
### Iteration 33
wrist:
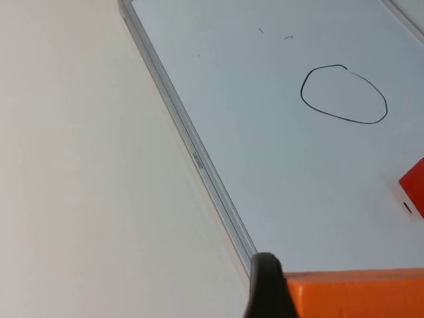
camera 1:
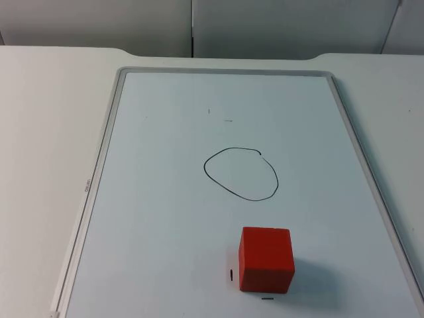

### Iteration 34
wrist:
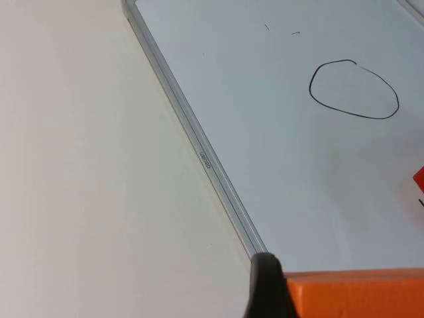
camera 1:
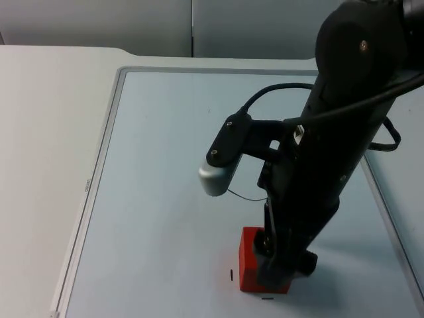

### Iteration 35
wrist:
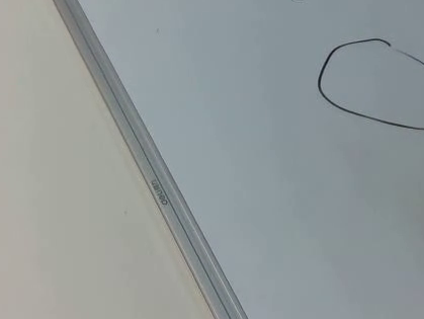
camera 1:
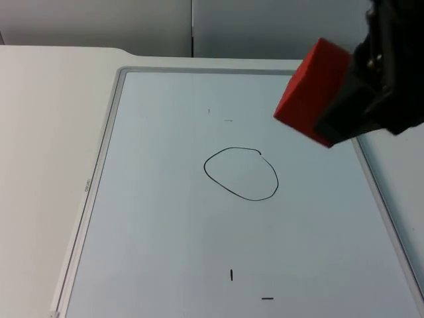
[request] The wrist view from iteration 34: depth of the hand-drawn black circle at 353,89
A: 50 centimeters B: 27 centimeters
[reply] A: 50 centimeters
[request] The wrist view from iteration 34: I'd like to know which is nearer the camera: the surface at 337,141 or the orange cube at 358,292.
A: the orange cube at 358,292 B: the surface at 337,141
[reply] A: the orange cube at 358,292
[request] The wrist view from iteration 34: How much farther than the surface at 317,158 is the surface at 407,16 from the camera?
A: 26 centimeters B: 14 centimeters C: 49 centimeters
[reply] B: 14 centimeters
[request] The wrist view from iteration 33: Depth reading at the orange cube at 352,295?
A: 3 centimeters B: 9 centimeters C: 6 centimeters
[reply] B: 9 centimeters
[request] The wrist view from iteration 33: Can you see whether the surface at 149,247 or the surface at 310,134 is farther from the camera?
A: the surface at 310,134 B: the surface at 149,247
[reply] A: the surface at 310,134
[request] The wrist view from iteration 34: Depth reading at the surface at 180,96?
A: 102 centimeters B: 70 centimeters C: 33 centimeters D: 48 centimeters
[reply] D: 48 centimeters
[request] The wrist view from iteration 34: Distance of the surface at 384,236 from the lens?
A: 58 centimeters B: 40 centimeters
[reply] B: 40 centimeters
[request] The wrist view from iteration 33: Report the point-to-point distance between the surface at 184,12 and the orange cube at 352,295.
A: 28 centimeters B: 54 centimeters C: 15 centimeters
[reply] B: 54 centimeters
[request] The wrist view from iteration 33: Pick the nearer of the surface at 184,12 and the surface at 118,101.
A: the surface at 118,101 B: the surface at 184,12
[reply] A: the surface at 118,101
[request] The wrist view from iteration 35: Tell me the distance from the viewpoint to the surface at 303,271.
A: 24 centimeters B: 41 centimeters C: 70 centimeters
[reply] B: 41 centimeters
